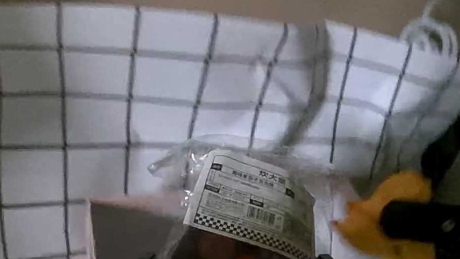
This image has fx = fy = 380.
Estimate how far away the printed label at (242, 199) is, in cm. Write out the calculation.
True size ≈ 5.0 cm
Endpoints: (196, 183), (313, 224)
Size in the image = √((313 − 196)² + (224 − 183)²) = 124 px
Distance from the camera = focal length × true size / size in the image = 380 × 5.0 / 124 = 15.3 cm
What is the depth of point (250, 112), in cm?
28.2
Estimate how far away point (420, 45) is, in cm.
28.1
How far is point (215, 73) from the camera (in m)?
0.251
